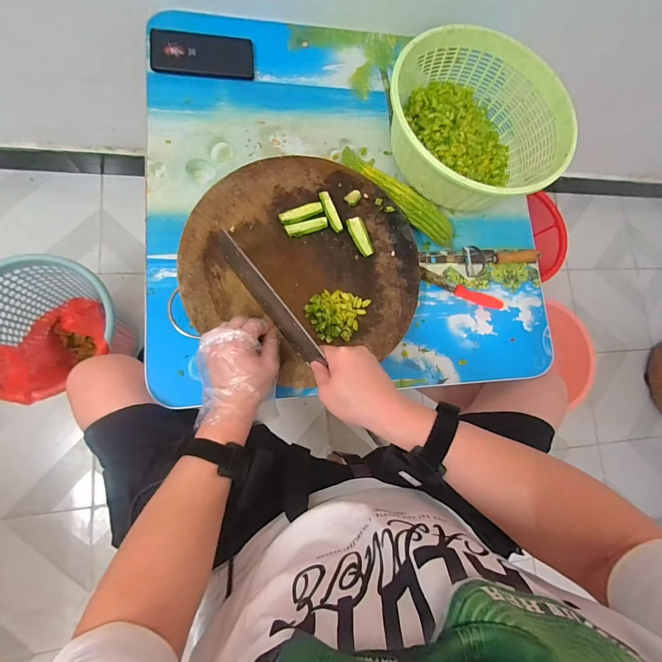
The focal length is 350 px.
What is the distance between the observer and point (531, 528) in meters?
0.298

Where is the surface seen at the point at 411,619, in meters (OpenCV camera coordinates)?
(0.055, 0.198, 0.240)

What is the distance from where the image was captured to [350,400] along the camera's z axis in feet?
1.176

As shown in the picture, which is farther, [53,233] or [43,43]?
[53,233]

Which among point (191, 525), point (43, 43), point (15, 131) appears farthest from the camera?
point (15, 131)

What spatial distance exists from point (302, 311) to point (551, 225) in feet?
3.207

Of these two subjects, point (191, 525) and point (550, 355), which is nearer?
point (191, 525)

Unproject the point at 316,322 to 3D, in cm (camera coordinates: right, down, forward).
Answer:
(-2.0, -1.2, 49.4)

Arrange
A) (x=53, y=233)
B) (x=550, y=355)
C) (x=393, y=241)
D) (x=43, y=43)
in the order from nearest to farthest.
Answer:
(x=393, y=241) → (x=550, y=355) → (x=43, y=43) → (x=53, y=233)

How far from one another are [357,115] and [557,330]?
2.821 feet

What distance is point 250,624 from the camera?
291 millimetres

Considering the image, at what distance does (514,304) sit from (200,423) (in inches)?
21.18

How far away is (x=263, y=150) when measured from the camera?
1.896 feet

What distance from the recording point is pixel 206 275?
0.480 m

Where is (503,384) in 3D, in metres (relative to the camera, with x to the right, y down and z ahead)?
(0.316, 0.098, 0.642)

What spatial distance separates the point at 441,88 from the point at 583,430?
1056mm

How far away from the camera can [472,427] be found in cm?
33.5

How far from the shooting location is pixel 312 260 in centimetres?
51.4

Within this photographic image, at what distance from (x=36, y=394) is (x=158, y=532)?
20.36 inches

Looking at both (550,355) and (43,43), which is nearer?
(550,355)

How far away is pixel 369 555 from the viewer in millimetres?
304

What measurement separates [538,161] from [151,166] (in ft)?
2.043

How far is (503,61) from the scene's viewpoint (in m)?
0.575
